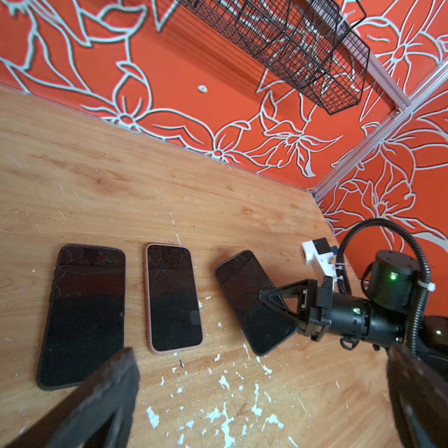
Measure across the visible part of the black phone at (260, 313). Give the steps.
Real size ~ 15.2 cm
Edge pixels: (229, 258), (278, 344)
Apparent size = sqrt((278 - 229)**2 + (344 - 258)**2) = 99 px
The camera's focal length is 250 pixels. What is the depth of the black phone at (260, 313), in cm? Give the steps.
Distance from the camera = focal length * real size / apparent size = 250 * 15.2 / 99 = 38.4 cm
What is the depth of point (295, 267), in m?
0.600
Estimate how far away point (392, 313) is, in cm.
34.0
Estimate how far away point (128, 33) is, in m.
0.438
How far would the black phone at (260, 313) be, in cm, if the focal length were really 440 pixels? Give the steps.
Distance from the camera = focal length * real size / apparent size = 440 * 15.2 / 99 = 67.6 cm
